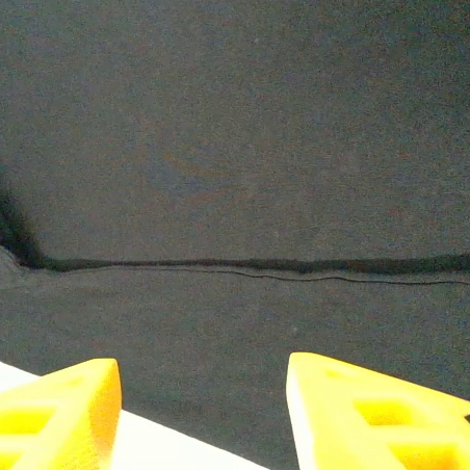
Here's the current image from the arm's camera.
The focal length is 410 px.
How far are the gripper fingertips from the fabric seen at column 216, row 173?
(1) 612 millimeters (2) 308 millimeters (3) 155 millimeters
3
